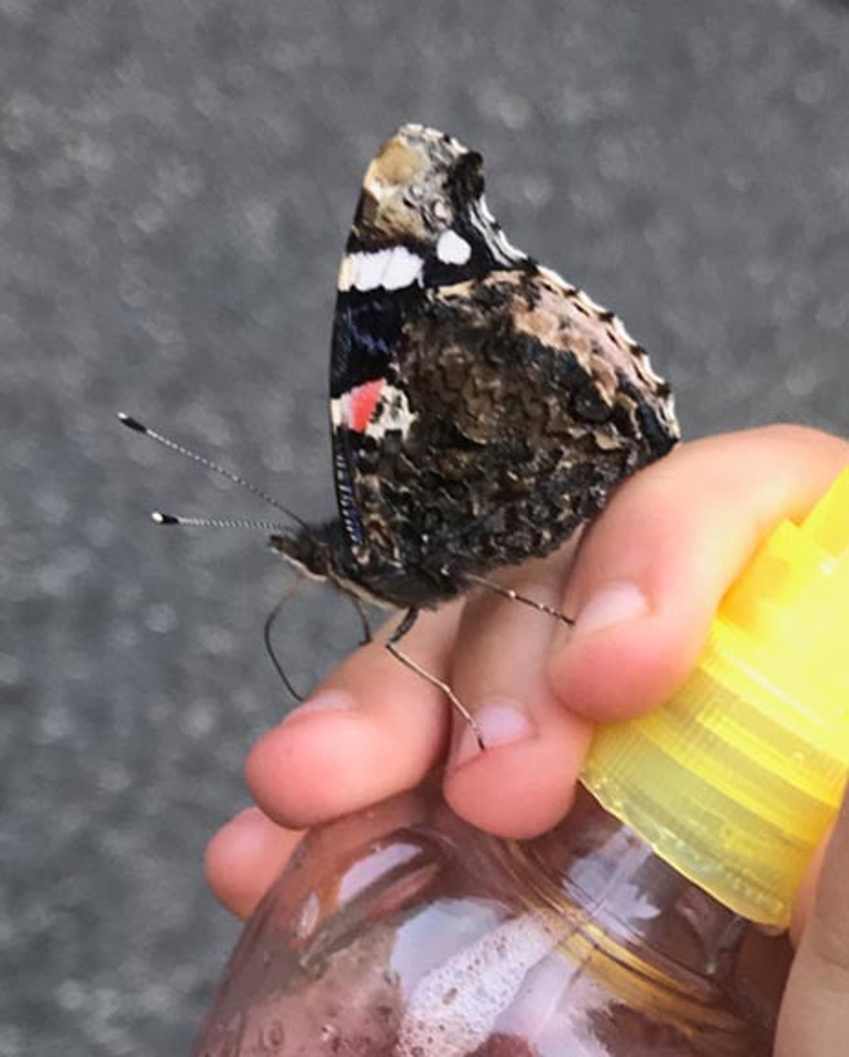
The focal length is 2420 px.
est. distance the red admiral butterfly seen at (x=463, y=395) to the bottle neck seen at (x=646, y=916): 4.0 centimeters.
